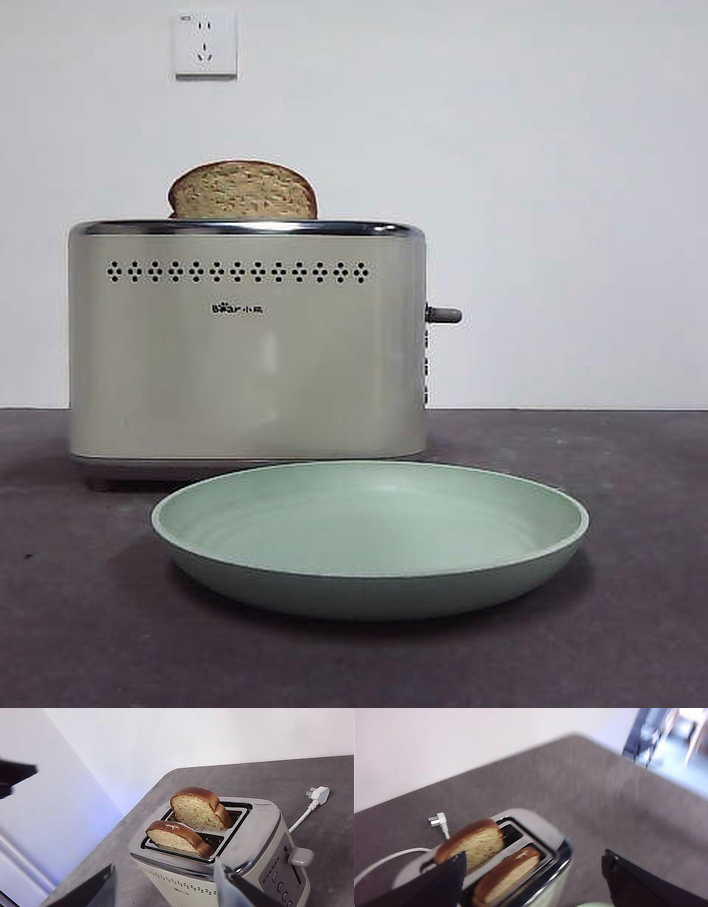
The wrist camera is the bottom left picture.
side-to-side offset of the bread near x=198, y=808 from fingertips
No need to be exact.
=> 5cm right
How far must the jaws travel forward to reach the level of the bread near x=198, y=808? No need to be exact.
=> 32cm
